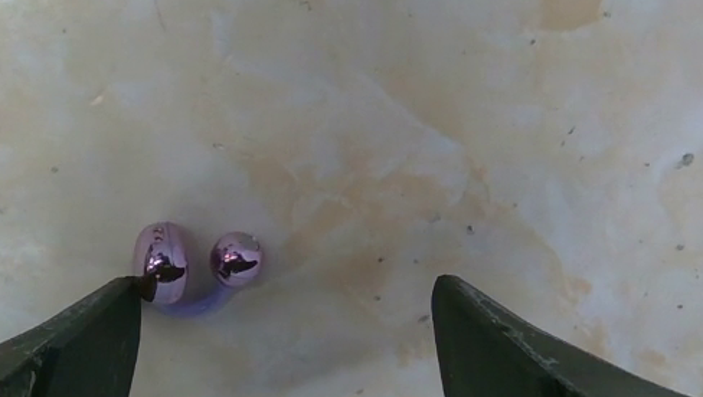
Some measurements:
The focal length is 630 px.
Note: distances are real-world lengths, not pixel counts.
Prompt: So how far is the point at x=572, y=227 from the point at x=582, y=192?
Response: approximately 1.0 centimetres

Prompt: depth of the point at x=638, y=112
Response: approximately 16.9 centimetres

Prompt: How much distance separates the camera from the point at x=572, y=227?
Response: approximately 17.4 centimetres

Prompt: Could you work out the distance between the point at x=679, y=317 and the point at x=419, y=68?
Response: approximately 11.3 centimetres

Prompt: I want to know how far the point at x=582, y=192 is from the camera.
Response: approximately 17.2 centimetres

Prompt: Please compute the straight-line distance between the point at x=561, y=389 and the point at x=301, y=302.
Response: approximately 8.6 centimetres

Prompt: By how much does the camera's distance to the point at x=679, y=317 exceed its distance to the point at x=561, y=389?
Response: approximately 10.8 centimetres

